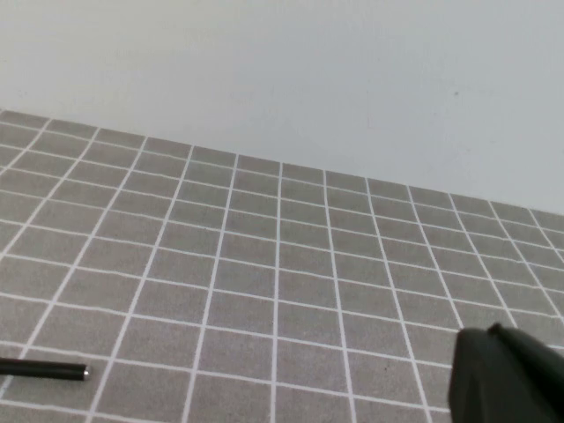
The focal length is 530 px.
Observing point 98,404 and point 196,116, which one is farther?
point 196,116

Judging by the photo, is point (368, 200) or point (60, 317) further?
point (368, 200)

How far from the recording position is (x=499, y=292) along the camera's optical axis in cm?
53.5

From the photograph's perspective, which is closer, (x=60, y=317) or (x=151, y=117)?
(x=60, y=317)

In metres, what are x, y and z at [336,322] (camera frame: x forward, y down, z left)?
(0.442, 0.083, -0.046)

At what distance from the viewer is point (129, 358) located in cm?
36.3

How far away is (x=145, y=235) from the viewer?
1.570 ft

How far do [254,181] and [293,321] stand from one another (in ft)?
0.728

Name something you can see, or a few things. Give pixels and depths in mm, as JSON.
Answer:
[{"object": "pen", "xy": [47, 371], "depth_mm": 349}]

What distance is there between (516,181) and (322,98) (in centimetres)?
26.4

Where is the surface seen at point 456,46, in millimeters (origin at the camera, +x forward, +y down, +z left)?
(572, -188, -186)

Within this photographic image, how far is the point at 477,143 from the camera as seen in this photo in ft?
2.069

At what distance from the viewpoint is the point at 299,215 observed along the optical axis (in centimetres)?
56.9

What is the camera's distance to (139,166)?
576mm

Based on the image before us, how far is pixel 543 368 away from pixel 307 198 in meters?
0.513

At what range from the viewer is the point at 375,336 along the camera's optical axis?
44.1cm

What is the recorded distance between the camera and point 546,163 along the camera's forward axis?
0.644 m

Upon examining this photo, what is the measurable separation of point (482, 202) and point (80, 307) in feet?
1.686
